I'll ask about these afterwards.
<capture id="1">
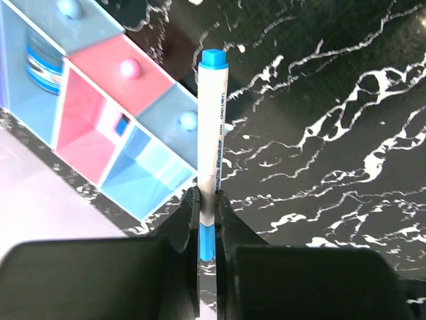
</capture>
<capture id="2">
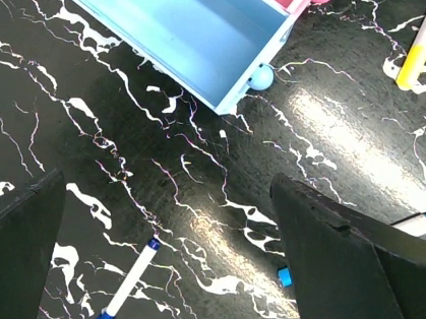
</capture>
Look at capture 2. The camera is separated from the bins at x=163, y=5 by 31.3 cm.
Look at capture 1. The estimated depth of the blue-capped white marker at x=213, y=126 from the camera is 12.2 cm.
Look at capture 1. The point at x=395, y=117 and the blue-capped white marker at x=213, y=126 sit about 16.6 cm from each other.
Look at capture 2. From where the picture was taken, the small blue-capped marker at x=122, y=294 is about 33.2 cm away.
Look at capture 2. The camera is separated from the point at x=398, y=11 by 30.9 cm.
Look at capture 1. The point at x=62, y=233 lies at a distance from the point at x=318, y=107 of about 53.8 cm.
